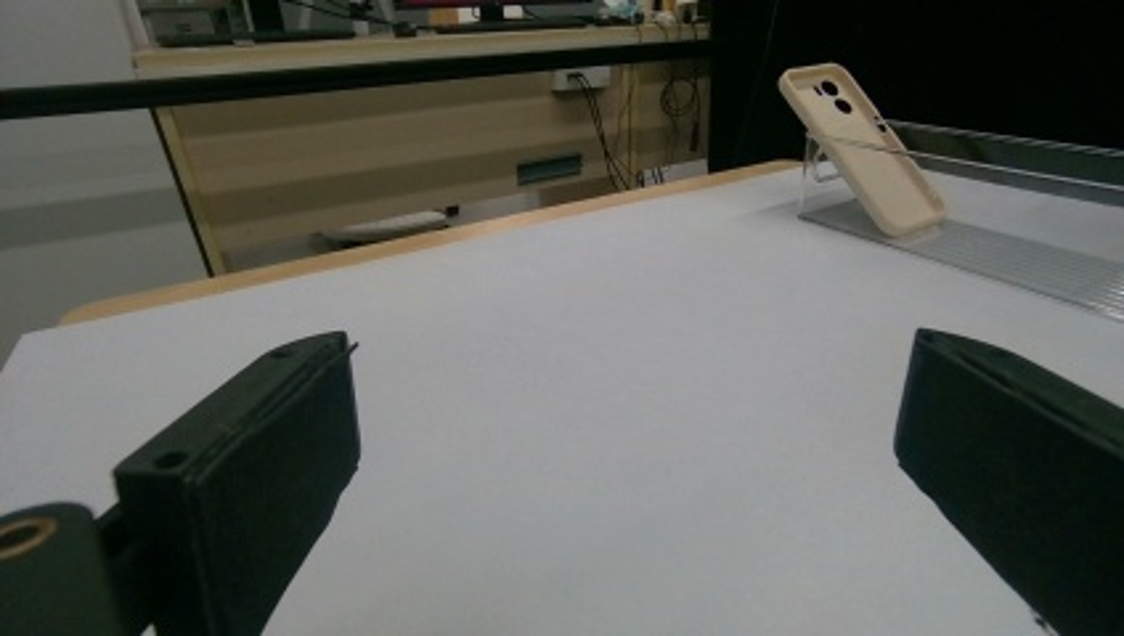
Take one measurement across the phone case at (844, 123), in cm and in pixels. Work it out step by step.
True span ≈ 17.2 cm
Edge pixels: (802, 66), (922, 228)
Span in pixels = √((922 - 802)² + (228 - 66)²) = 202 px
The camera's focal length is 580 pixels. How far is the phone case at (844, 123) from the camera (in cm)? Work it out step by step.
Distance from the camera = focal length · true span / span in pixels = 580 · 17.2 / 202 = 49.4 cm
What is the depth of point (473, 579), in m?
0.194
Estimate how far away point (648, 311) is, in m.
0.361
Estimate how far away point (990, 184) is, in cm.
40.6
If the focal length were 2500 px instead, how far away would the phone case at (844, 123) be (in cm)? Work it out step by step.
Distance from the camera = focal length · true span / span in pixels = 2500 · 17.2 / 202 = 212.9 cm
